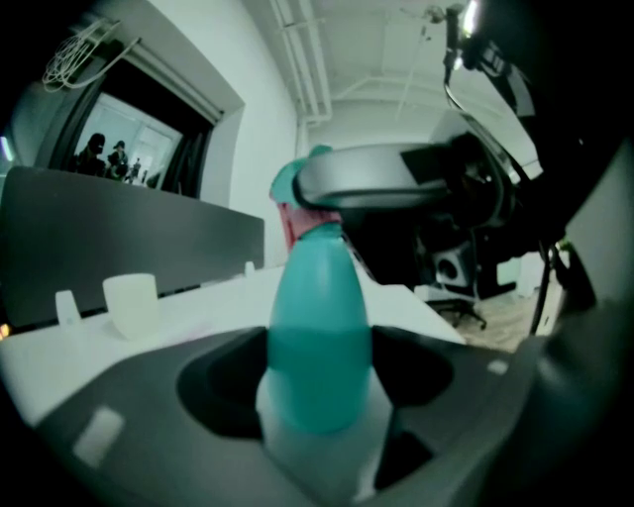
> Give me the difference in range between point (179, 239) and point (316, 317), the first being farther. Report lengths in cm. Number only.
22.6
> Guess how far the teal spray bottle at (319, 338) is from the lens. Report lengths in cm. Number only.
6.3
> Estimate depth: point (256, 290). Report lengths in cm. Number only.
38.2
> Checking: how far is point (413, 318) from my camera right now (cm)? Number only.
21.7
